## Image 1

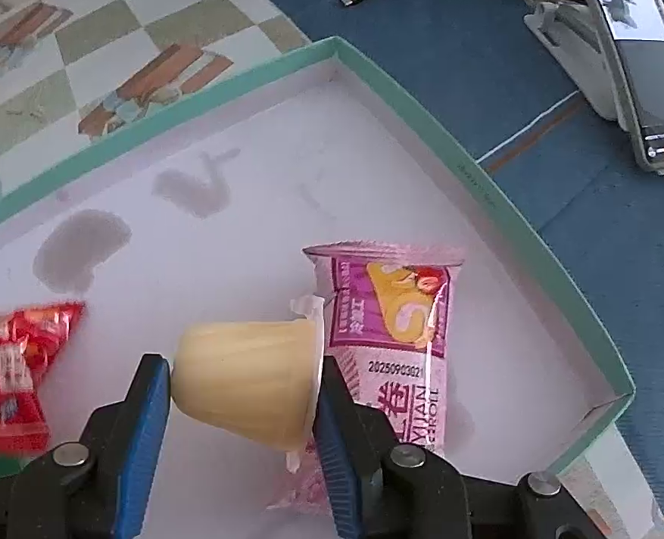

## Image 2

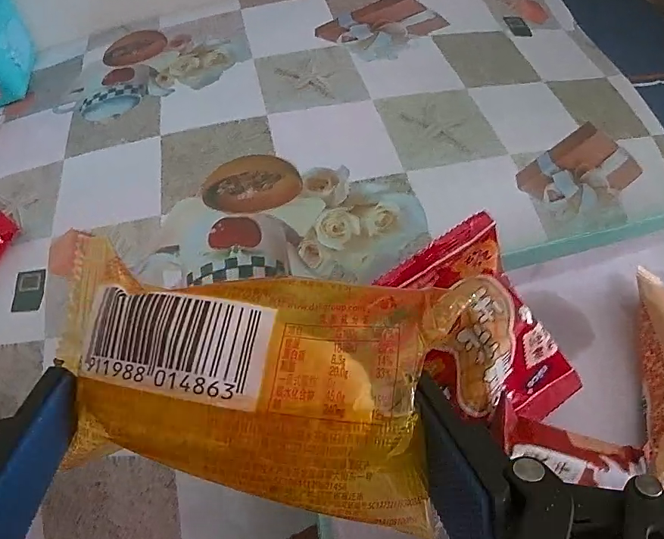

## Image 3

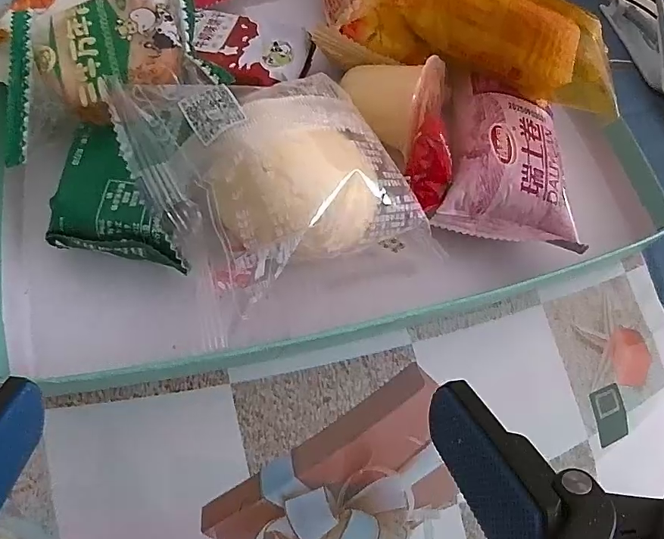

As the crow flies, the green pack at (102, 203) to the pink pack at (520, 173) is 5.9 inches.
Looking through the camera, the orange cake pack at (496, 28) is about 6.3 inches away.
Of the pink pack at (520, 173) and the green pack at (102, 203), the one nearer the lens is the green pack.
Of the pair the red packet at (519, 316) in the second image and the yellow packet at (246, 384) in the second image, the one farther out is the red packet.
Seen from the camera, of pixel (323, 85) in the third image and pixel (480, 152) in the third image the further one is pixel (480, 152) in the third image.
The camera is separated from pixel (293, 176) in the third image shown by 4.8 inches.
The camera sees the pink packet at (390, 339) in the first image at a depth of 6.2 inches.
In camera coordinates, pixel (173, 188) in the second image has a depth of 9.7 inches.
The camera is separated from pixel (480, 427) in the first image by 7.1 inches.
